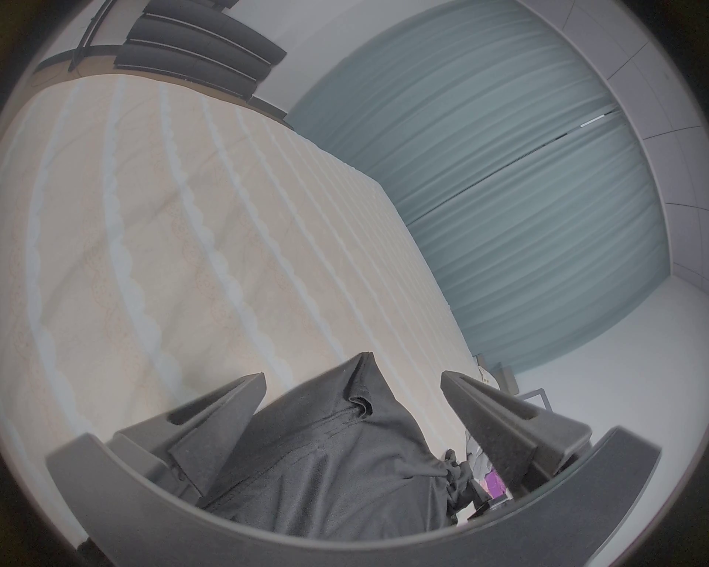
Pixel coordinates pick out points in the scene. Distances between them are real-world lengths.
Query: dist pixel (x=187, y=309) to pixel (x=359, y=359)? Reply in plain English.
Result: The direct distance between pixel (x=187, y=309) and pixel (x=359, y=359) works out to 19.3 cm.
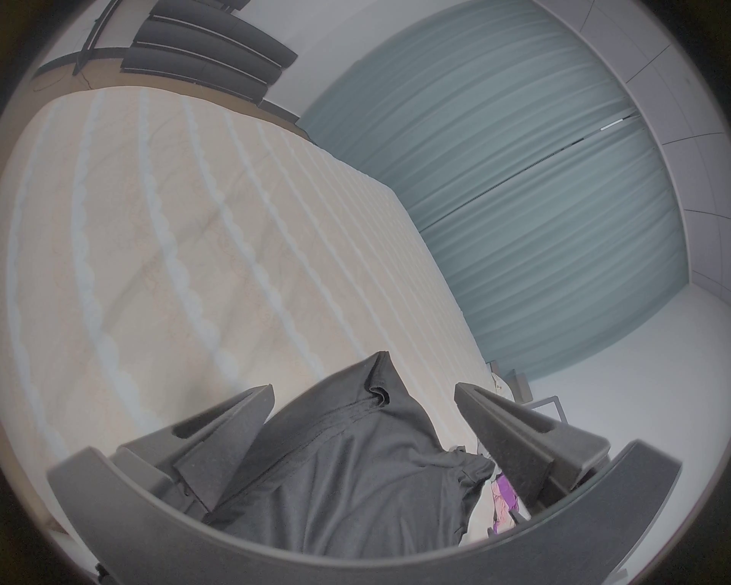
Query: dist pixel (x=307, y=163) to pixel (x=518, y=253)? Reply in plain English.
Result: The direct distance between pixel (x=307, y=163) and pixel (x=518, y=253) works out to 147.7 cm.
